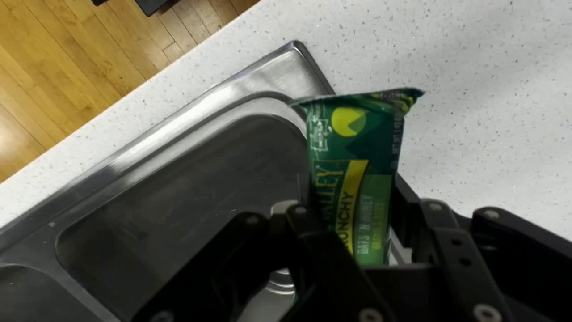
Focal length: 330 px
Q: Which one's further back, point <126, 38> or point <157, 179>?
A: Point <126, 38>
Q: Estimate the distance between the camera and point <23, 39>. Round it. Say it as you would aloud.
A: One hundred fourteen centimetres
Q: Which object has the greater depth, point <477, 200> or point <350, 59>?
A: Point <477, 200>
Q: farther from camera: point <20, 121> than point <431, 120>? Answer yes or no.
A: Yes
